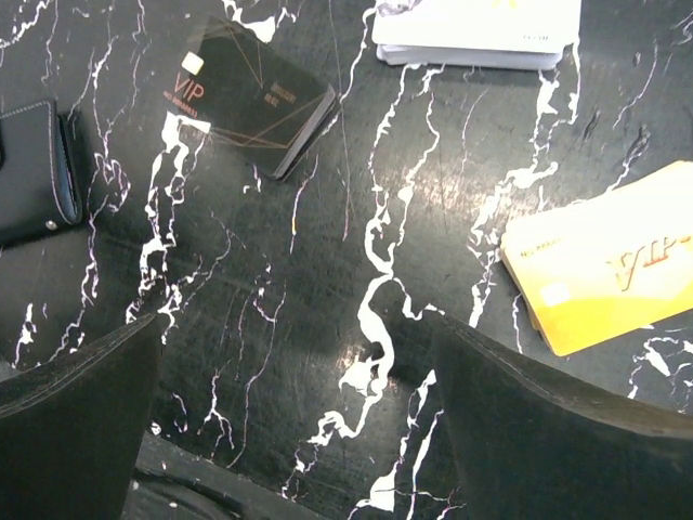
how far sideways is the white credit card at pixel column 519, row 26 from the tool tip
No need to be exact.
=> About 102 mm right.
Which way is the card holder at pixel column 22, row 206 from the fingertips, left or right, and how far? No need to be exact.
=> 168 mm left, roughly.
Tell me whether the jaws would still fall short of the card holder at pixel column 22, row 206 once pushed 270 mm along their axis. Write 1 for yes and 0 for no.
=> 0
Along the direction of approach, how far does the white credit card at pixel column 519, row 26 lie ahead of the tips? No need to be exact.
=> Estimated 134 mm.
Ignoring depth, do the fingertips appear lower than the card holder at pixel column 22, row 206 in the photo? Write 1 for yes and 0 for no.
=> 1.
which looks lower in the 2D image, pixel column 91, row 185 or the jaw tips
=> In the 2D image, the jaw tips appear lower than pixel column 91, row 185.
